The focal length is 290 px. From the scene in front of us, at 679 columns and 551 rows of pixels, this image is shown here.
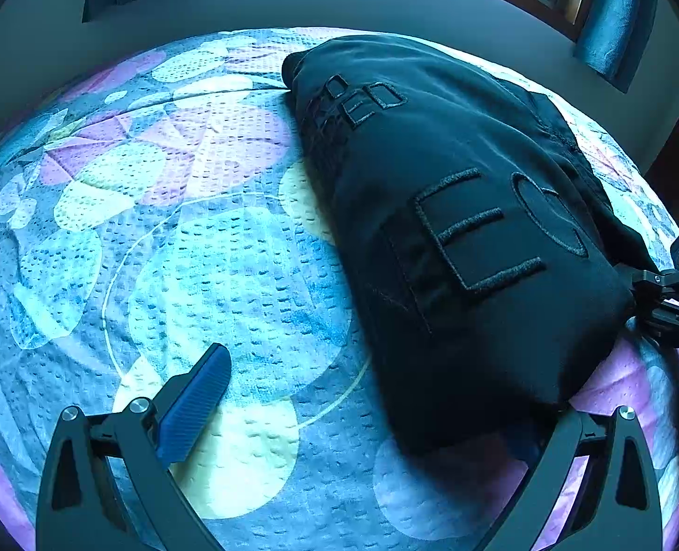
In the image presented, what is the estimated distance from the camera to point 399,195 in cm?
9.4

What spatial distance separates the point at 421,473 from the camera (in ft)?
0.300

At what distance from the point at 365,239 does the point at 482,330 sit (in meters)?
0.056

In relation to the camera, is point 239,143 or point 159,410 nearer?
point 159,410

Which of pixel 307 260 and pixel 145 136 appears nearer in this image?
pixel 307 260

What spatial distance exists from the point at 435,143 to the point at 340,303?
8.3cm

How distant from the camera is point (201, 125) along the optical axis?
0.210 m

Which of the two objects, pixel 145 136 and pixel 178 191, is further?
pixel 145 136

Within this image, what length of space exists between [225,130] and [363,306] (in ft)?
0.617

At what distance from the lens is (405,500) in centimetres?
8.4

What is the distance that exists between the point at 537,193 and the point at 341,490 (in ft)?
0.423

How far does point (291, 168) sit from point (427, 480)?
0.647 ft

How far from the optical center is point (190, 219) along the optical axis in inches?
6.07

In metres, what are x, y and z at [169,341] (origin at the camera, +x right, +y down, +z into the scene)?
(-0.078, 0.031, 0.114)

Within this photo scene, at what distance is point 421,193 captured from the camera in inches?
3.48

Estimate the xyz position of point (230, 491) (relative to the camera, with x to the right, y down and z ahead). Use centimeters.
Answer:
(-4.1, 8.1, 8.0)

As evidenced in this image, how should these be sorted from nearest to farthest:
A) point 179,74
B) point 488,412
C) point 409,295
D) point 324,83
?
point 488,412 < point 409,295 < point 324,83 < point 179,74

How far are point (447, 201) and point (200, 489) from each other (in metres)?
0.135

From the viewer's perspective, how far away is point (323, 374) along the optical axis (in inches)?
4.58

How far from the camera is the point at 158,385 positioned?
10.2 cm

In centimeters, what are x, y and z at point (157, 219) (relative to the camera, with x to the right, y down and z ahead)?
(-11.5, -3.4, 15.3)

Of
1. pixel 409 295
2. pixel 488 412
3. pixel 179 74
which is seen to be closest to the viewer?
pixel 488 412

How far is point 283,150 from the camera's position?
0.658 ft
